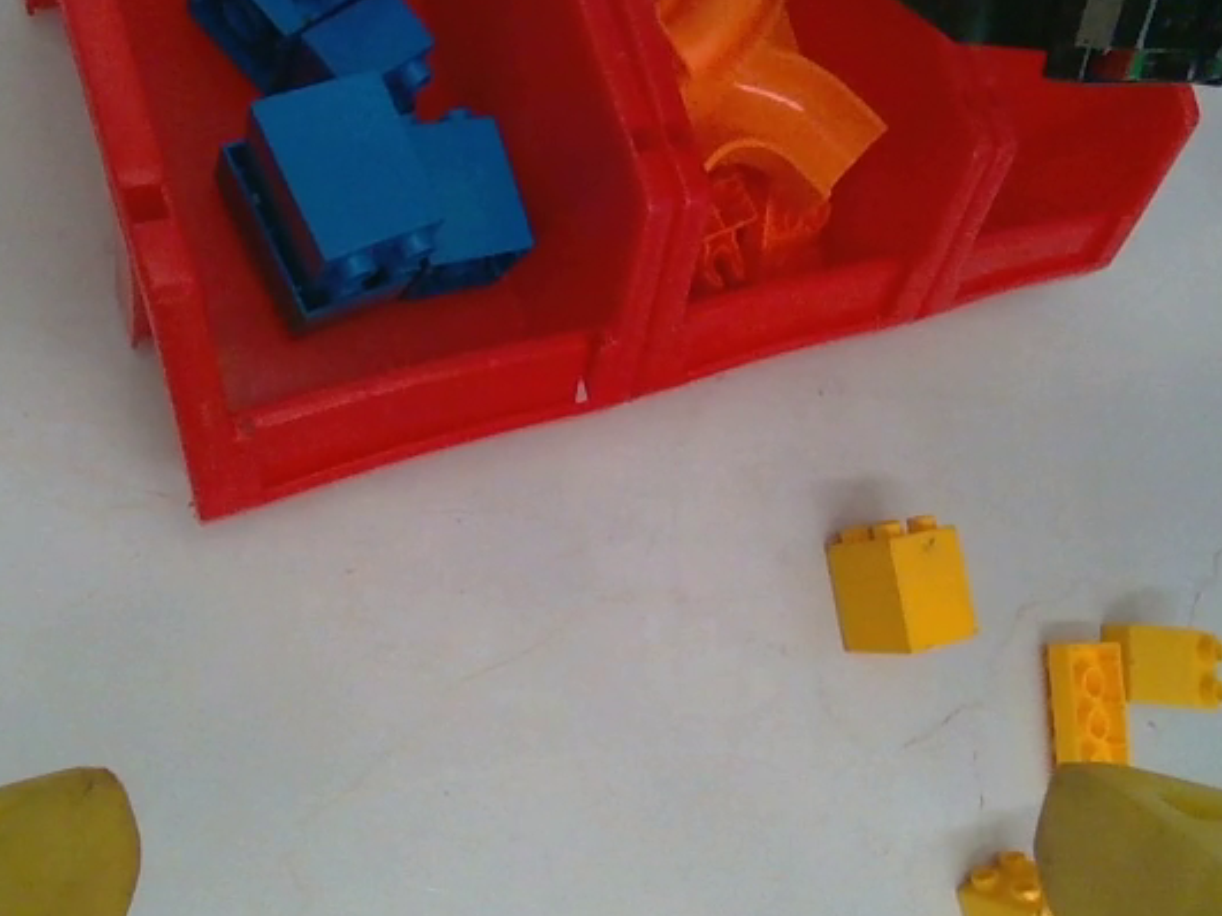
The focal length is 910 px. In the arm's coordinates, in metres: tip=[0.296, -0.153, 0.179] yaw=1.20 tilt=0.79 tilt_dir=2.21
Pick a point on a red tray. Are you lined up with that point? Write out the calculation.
Red tray: at (944, 185)
Spot straight below the gripper: (295, 723)
Error right in the image ≈ 0.176 m
Error up in the image ≈ 0.159 m
Image right, in the arm's axes = (cos(yaw), sin(yaw)) = (cos(1.20), sin(1.20)) = (0.362, 0.932)
Image up, in the arm's axes = (-sin(yaw), cos(yaw)) = (-0.932, 0.362)
Move = error right · image right + error up · image up = 0.176 · (0.362, 0.932) + 0.159 · (-0.932, 0.362) = (-0.084, 0.222) m
New position = tip + move = (0.296, -0.153) + (-0.084, 0.222) = (0.212, 0.069) m
Distance to move = √((-0.084)² + 0.222²) = 0.237 m
Lined up (within 0.02 m)? 0.237 ≥ 0.02, so no
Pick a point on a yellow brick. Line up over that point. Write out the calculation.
Yellow brick: at (903, 599)
Spot straight below the gripper: (295, 723)
Error right in the image ≈ 0.185 m
Error up in the image ≈ 0.033 m
Image right, in the arm's axes = (cos(yaw), sin(yaw)) = (cos(1.20), sin(1.20)) = (0.362, 0.932)
Image up, in the arm's axes = (-sin(yaw), cos(yaw)) = (-0.932, 0.362)
Move = error right · image right + error up · image up = 0.185 · (0.362, 0.932) + 0.033 · (-0.932, 0.362) = (0.036, 0.184) m
New position = tip + move = (0.296, -0.153) + (0.036, 0.184) = (0.332, 0.031) m
Distance to move = √(0.036² + 0.184²) = 0.187 m
Lined up to begin with (within 0.02 m)? 0.187 ≥ 0.02, so no
